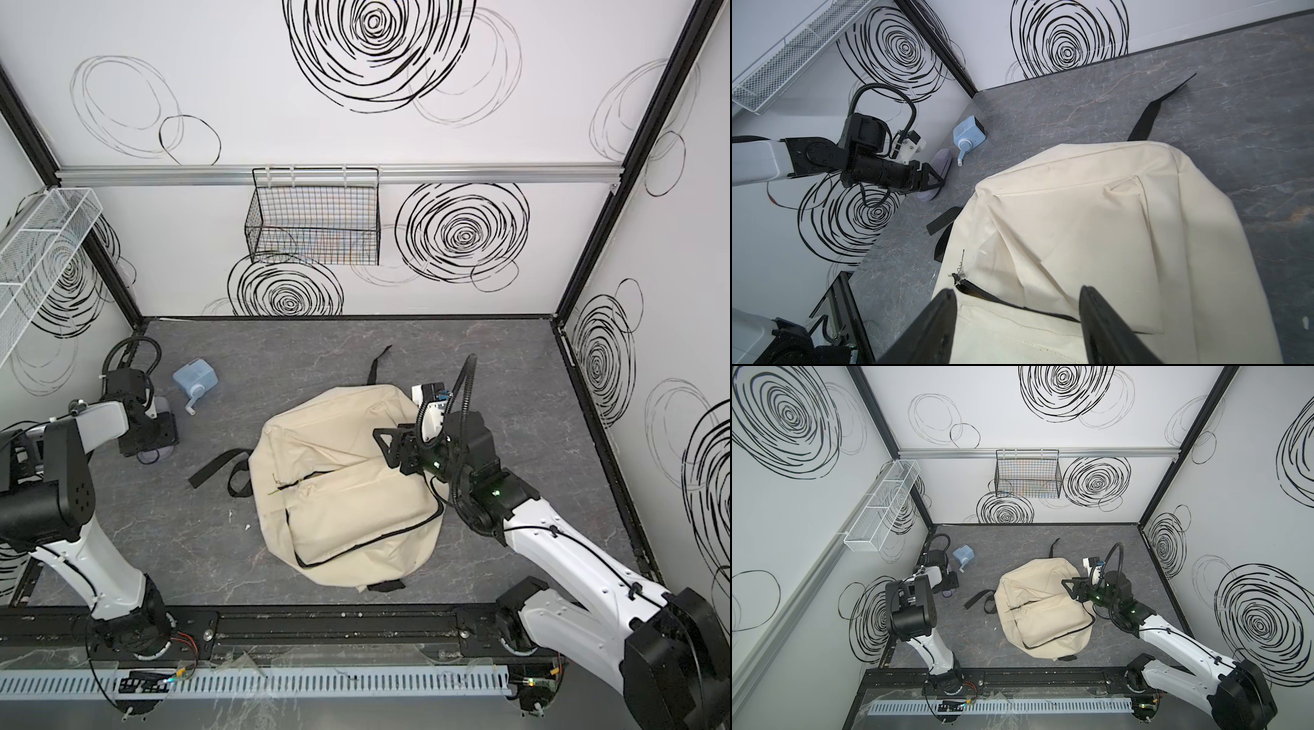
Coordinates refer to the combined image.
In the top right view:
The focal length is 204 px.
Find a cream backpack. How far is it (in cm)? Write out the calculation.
Position in the image: (1095, 205)
Edge pixels: (945, 252), (1250, 252)
Apparent size = 1250 - 945 = 305 px
Actual size ~ 37.1 cm
Depth = focal length * actual size / apparent size = 204 * 37.1 / 305 = 24.8 cm
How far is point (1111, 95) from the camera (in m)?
0.40
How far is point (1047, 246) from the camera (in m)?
0.25
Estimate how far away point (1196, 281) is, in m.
0.17
